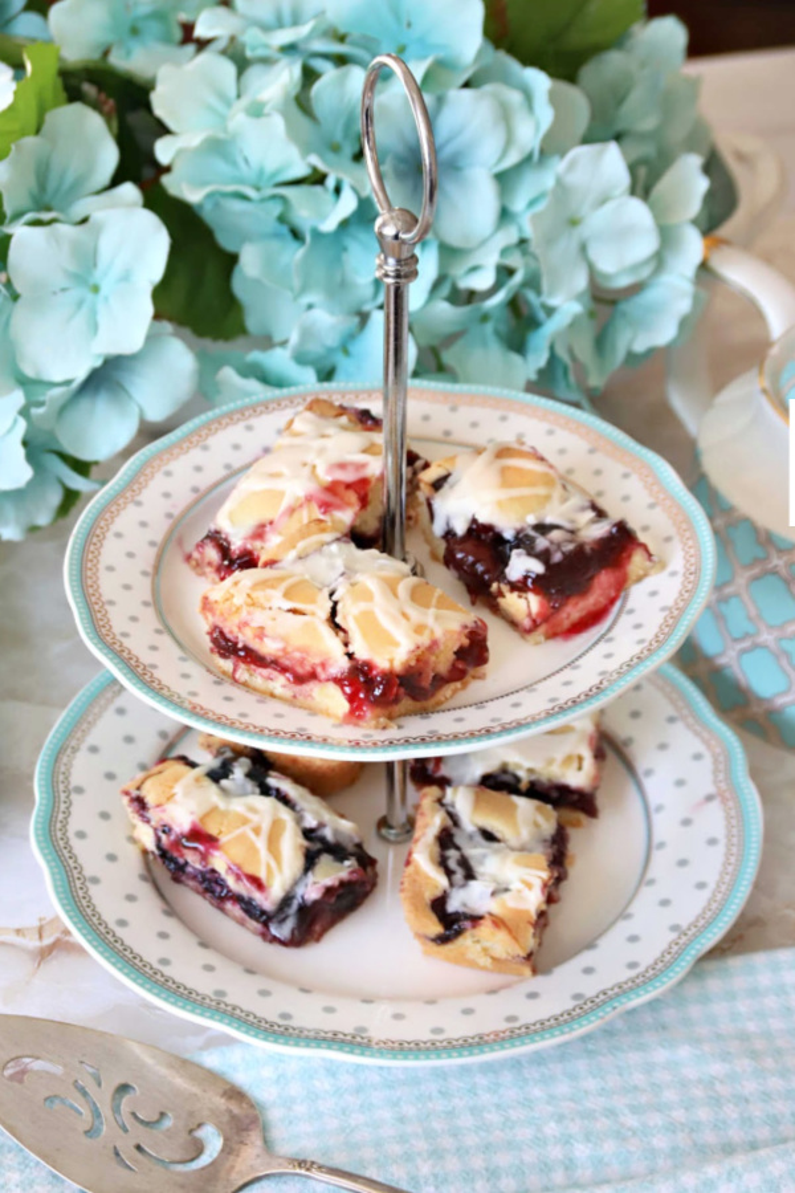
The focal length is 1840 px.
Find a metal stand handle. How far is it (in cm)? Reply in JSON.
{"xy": [394, 389], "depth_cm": 55.9}
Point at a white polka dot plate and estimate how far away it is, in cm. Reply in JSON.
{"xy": [372, 952], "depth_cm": 61.9}
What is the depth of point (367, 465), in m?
0.601
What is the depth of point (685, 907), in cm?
62.0
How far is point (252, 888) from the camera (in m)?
0.609
